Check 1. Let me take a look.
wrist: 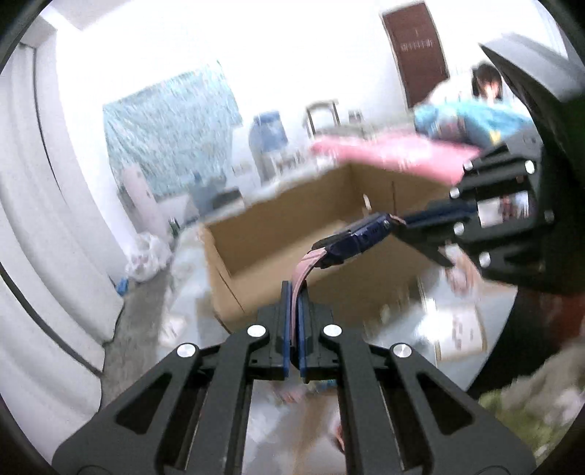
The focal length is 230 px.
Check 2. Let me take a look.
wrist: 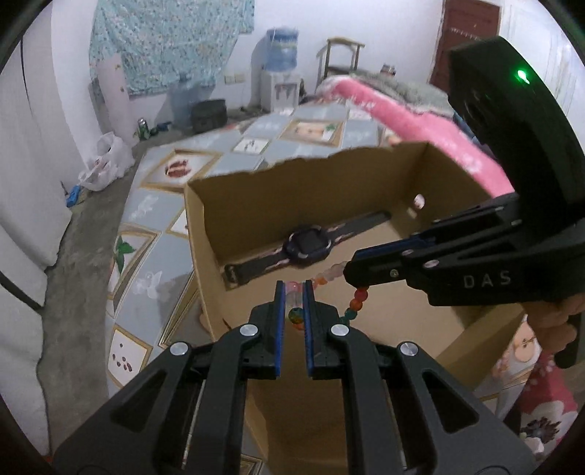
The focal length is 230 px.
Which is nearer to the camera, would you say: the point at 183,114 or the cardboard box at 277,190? the cardboard box at 277,190
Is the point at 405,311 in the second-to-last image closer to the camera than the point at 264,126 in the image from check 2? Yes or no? yes
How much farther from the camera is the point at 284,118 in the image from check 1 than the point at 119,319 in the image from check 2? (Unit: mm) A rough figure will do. 1878 mm
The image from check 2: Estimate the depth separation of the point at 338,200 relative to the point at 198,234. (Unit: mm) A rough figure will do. 107 mm
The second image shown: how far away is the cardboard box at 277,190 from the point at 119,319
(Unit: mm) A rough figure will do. 232 mm
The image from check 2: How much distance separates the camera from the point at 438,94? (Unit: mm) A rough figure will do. 673 mm
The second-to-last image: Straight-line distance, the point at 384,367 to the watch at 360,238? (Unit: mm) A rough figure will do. 69 mm
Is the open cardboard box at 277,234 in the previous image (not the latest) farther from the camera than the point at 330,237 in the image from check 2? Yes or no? yes
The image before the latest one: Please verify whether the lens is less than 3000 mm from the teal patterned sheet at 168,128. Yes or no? yes
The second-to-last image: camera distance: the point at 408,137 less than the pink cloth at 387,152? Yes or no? no
